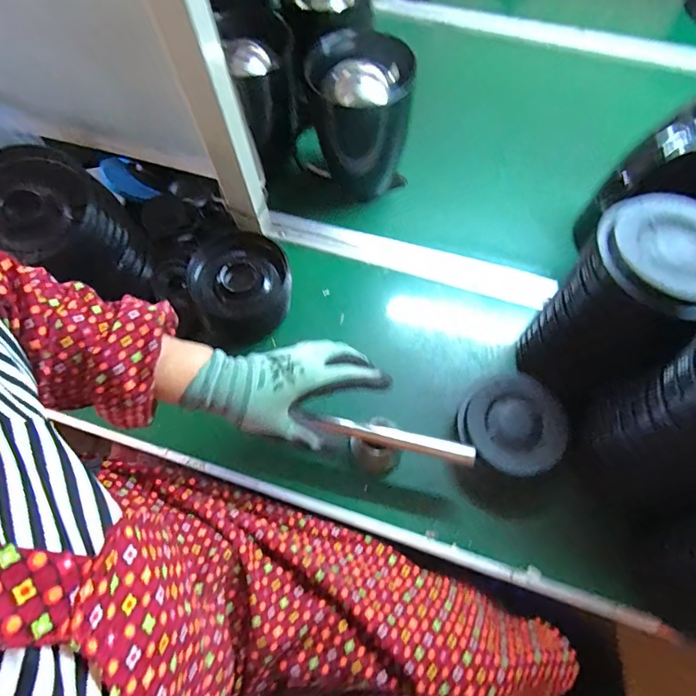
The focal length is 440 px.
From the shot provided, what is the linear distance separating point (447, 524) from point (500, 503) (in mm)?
64

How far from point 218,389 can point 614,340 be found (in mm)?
379

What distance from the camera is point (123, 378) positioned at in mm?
347

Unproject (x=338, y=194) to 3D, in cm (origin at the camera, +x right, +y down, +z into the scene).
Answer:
(-1.5, -24.2, 69.0)

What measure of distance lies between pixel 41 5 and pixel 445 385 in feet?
2.032

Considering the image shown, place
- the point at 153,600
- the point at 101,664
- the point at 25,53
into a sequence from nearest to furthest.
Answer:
the point at 101,664
the point at 153,600
the point at 25,53

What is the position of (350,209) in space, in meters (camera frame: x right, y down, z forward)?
(0.004, -0.223, 0.706)

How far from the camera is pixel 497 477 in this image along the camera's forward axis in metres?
0.494

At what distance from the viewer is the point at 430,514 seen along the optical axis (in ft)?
1.629

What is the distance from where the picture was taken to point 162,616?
9.17 inches

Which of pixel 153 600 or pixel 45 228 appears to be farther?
pixel 45 228

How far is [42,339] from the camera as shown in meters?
0.327

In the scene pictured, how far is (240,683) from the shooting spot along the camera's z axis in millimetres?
354

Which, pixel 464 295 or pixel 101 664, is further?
pixel 464 295

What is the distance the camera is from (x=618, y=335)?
16.74 inches

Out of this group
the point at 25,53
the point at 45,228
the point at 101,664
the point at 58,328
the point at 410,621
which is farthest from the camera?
the point at 25,53

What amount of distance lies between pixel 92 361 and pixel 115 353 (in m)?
0.020

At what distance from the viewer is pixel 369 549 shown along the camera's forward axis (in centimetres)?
44.5

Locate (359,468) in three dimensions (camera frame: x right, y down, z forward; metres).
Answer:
(0.013, 0.141, 0.511)

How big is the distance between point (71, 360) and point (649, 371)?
0.496 meters

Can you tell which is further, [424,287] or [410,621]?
[424,287]

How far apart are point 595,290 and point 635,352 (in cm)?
7.0

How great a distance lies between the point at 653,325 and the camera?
39.0 cm
